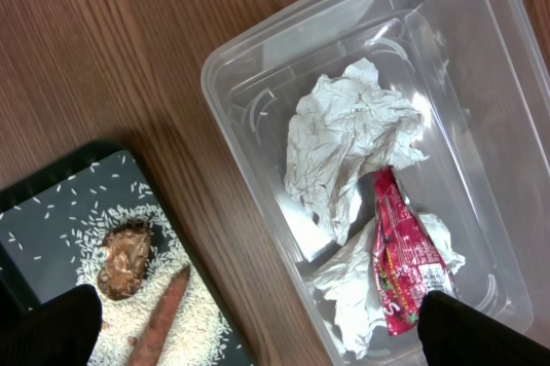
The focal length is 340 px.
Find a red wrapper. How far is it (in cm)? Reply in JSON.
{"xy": [411, 273], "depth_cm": 27.2}
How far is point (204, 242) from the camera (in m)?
0.308
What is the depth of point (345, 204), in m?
0.278
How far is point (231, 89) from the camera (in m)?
0.280
